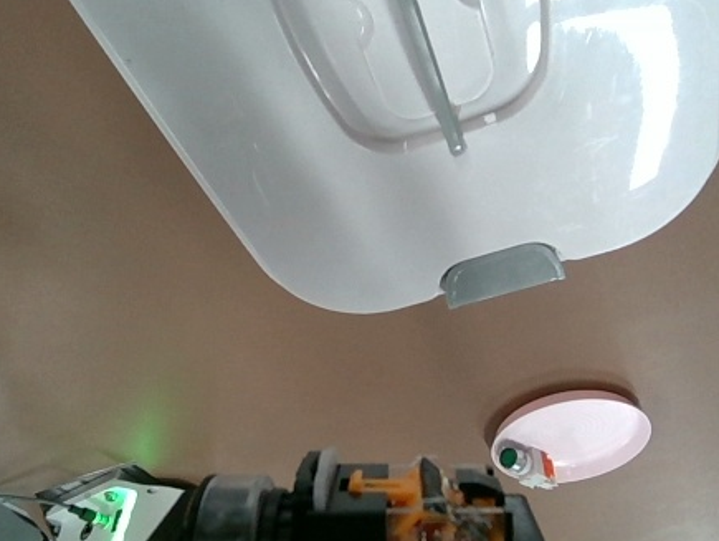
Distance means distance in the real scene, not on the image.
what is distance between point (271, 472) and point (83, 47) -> The actual distance between point (271, 472) and point (83, 47) is close to 54.2 cm.
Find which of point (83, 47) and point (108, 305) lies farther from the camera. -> Between point (83, 47) and point (108, 305), the one lying at greater depth is point (108, 305).
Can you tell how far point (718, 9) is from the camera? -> Point (718, 9) is at a depth of 23.9 cm.
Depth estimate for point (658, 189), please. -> The camera sees point (658, 189) at a depth of 29.9 cm.
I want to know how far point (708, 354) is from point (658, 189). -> The distance from point (708, 354) to point (658, 189) is 42.0 cm.
